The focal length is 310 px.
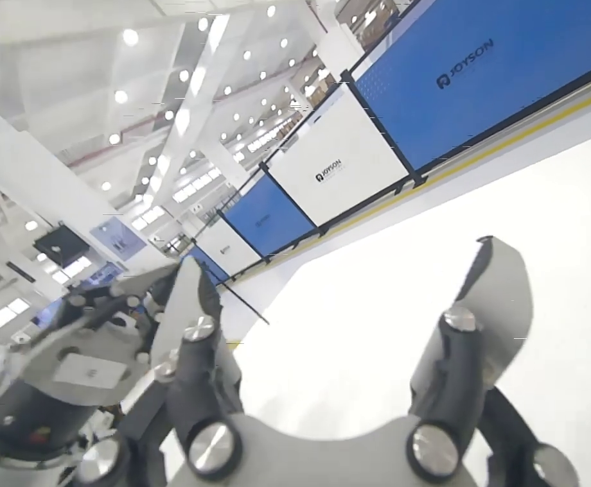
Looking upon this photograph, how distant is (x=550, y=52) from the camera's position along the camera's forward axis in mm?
1541

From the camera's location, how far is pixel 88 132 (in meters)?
6.54

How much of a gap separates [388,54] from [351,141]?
716 millimetres

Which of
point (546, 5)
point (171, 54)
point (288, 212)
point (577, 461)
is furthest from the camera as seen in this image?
point (171, 54)

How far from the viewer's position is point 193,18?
228.28 inches

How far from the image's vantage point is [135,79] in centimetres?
631.5

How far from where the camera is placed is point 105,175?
696.7 centimetres

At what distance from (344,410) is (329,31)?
8.53 metres

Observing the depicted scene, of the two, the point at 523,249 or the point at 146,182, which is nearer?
the point at 523,249

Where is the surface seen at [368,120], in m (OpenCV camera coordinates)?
(0.641, -1.024, 2.376)

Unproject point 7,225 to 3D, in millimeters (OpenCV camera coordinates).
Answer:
(-5225, -318, 6042)

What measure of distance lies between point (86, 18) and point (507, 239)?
6719 millimetres

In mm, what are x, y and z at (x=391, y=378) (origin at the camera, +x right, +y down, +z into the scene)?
(100, 136, 277)

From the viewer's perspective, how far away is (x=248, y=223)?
13.223 feet

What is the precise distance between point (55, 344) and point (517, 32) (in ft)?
7.91

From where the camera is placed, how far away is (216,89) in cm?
693.3

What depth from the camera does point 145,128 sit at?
7177 mm

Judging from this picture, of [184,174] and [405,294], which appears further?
[184,174]

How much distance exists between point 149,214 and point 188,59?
11.434ft

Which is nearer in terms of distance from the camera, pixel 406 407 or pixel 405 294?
pixel 406 407

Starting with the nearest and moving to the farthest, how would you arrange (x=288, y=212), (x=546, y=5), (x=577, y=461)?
(x=577, y=461), (x=546, y=5), (x=288, y=212)

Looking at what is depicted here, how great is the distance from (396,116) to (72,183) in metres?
5.15

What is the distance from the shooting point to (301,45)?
7304 mm
